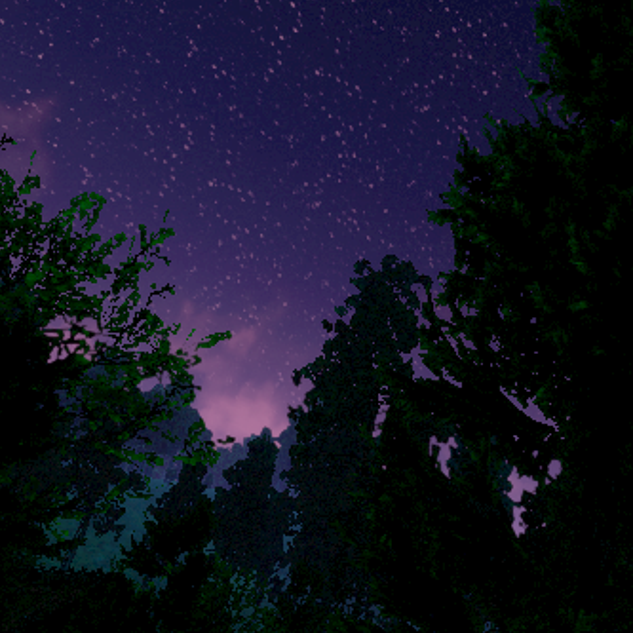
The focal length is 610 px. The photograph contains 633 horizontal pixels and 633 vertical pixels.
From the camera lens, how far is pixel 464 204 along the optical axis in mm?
8465

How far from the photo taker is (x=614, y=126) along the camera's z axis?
831cm

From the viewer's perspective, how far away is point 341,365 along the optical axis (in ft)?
234

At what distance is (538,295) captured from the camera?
7.61 m

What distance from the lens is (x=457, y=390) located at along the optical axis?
9.80 meters

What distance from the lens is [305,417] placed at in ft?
252

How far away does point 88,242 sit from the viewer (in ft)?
42.6

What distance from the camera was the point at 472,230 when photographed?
10.1 metres
